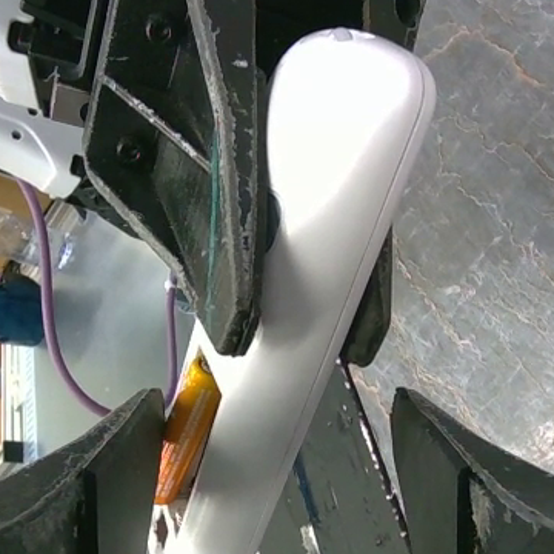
Q: Is 0.05 meters more than the distance from the fingertips to the orange battery?
A: yes
